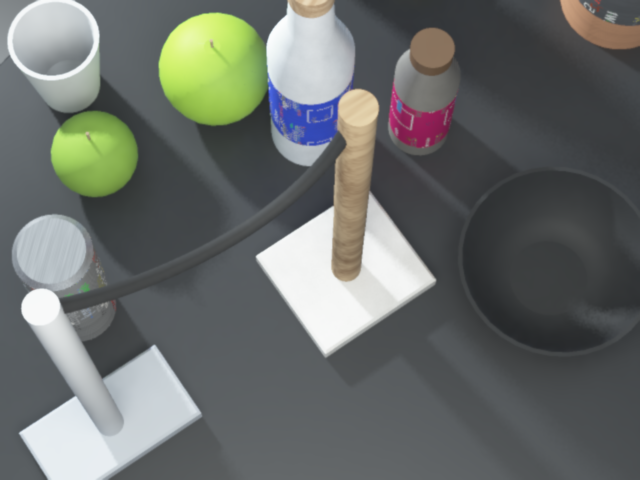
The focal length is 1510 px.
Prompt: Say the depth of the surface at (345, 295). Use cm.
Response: 109.6 centimeters

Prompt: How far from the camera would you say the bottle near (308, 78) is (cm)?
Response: 100.5 centimeters

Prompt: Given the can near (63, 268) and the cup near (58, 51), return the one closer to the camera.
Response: The can

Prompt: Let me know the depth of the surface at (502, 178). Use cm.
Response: 114.3 centimeters

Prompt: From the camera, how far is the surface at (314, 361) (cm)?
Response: 109.6 centimeters

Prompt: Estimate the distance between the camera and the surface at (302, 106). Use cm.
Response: 104.0 centimeters

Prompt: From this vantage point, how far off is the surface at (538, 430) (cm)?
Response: 108.1 centimeters

